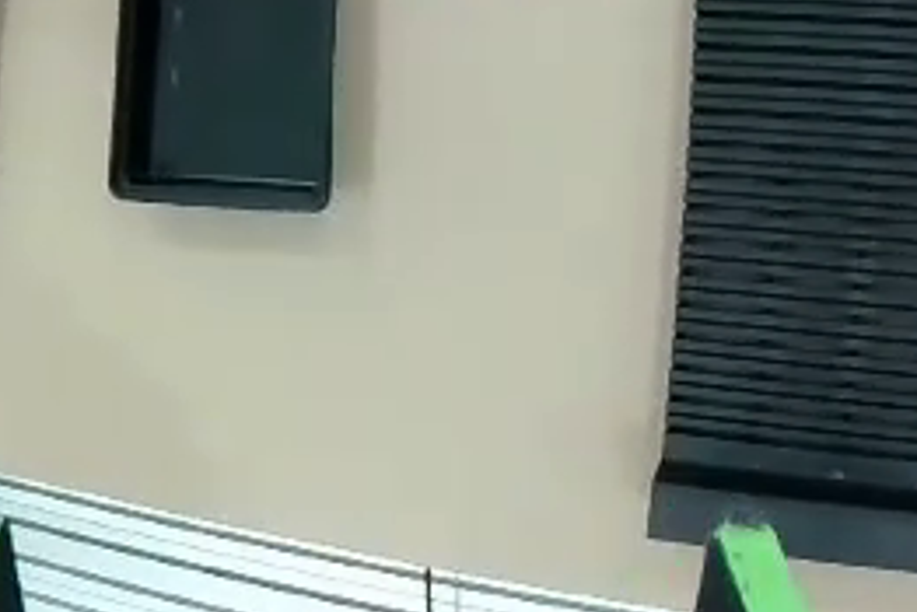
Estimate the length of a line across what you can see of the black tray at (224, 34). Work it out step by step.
Actual span ~ 12.6 cm
Edge pixels: (120, 30), (333, 40)
Span in the image = sqrt((333 - 120)**2 + (40 - 30)**2) = 213 px
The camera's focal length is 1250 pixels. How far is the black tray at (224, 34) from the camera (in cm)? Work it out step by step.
Depth = focal length * actual span / span in the image = 1250 * 12.6 / 213 = 73.9 cm
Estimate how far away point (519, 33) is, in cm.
65.2
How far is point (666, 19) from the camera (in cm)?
62.1
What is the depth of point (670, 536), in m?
0.579
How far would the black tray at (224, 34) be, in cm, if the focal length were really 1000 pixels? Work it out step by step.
Depth = focal length * actual span / span in the image = 1000 * 12.6 / 213 = 59.2 cm
